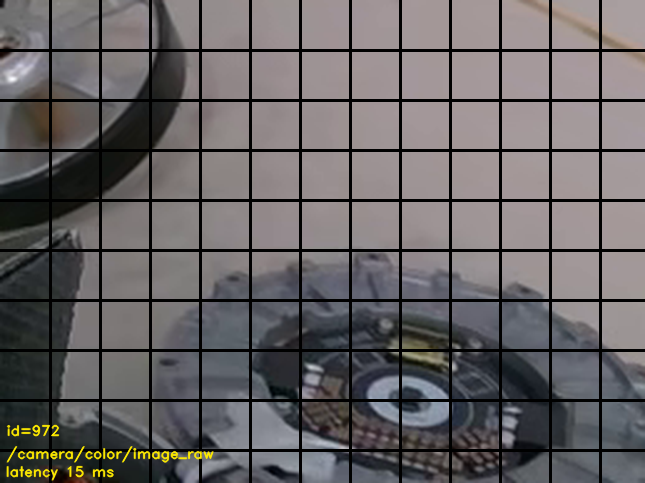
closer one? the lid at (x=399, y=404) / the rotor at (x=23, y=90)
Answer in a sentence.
Of the lid at (x=399, y=404) and the rotor at (x=23, y=90), the lower depth value goes to the lid.
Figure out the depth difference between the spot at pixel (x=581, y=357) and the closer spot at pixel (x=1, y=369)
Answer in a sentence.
The spot at pixel (x=581, y=357) sits deeper in the scene than the spot at pixel (x=1, y=369), by 9.9 cm.
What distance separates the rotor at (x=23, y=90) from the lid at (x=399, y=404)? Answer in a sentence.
Going straight from the rotor at (x=23, y=90) to the lid at (x=399, y=404) covers 13.7 cm.
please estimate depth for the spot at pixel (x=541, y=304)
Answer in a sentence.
From where the picture was taken, the spot at pixel (x=541, y=304) is about 19.0 cm away.
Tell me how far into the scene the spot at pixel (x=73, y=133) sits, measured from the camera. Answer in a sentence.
Along the camera's viewing axis, the spot at pixel (x=73, y=133) is 23.5 cm out.
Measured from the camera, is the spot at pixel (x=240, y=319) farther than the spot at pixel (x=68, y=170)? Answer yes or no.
no
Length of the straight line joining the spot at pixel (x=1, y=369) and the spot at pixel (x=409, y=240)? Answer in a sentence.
A string stretched from the spot at pixel (x=1, y=369) to the spot at pixel (x=409, y=240) would measure 14.5 cm.
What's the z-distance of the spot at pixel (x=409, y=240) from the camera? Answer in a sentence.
The distance between the lens and the spot at pixel (x=409, y=240) is 21.7 cm.
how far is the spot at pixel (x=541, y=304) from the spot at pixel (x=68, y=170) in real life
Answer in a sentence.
Measured point to point, the spot at pixel (x=68, y=170) and the spot at pixel (x=541, y=304) are 11.0 cm apart.
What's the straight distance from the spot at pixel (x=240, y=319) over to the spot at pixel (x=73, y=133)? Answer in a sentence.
The spot at pixel (x=240, y=319) and the spot at pixel (x=73, y=133) are 8.3 cm apart.
